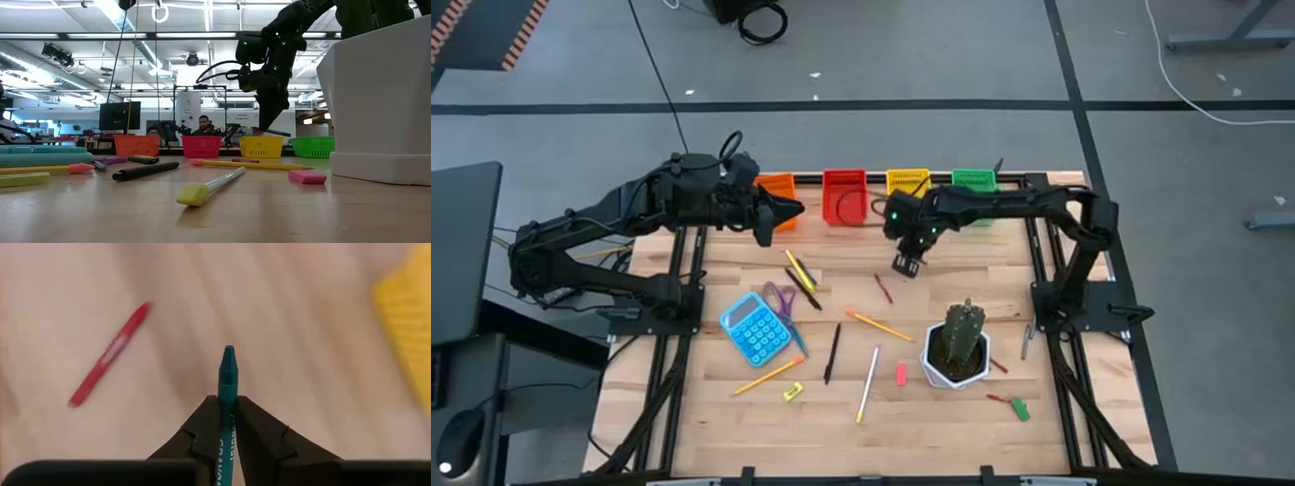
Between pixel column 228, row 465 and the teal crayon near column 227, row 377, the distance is four centimetres.
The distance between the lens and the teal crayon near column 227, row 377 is ten centimetres.
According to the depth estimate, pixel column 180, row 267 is seventeen centimetres from the camera.
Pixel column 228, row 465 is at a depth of eleven centimetres.
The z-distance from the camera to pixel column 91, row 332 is seventeen centimetres.
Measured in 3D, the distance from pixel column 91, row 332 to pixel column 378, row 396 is twenty centimetres.
